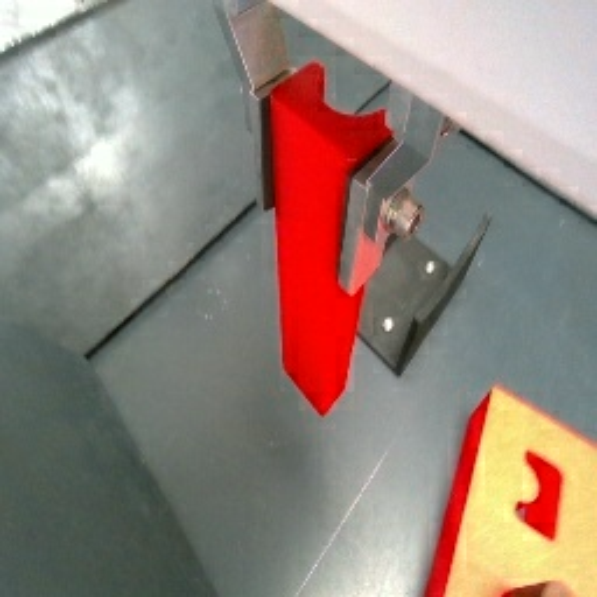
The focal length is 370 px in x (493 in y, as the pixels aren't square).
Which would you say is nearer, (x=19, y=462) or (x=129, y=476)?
(x=19, y=462)

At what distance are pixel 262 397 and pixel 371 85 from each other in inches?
14.98

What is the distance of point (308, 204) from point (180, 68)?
324 millimetres

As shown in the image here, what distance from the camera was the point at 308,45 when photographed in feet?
1.429

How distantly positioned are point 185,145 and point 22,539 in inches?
11.71

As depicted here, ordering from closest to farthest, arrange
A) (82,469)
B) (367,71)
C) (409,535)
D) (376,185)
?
1. (376,185)
2. (82,469)
3. (409,535)
4. (367,71)

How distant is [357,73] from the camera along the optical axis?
19.67 inches

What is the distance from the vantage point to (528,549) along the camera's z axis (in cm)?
23.9

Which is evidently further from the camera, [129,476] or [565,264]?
[565,264]

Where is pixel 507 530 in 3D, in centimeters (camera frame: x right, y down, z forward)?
(14.5, 11.6, 24.4)

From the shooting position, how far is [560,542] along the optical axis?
240 mm

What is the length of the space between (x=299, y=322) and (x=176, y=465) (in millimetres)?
189

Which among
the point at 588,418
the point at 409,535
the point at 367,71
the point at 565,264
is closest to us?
the point at 409,535

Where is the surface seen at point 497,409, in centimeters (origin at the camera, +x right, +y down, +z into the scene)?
(16.0, 6.3, 28.1)

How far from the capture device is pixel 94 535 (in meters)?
0.242

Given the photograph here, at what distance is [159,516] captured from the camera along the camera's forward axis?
28.1 centimetres

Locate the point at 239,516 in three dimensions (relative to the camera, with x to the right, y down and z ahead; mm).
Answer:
(-43, 132, 296)

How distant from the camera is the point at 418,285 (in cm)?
38.4

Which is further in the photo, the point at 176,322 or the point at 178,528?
the point at 176,322

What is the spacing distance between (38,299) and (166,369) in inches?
4.89

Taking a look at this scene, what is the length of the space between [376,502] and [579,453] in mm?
151

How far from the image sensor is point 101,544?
0.240 metres

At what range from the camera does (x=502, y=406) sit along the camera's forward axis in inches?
11.07
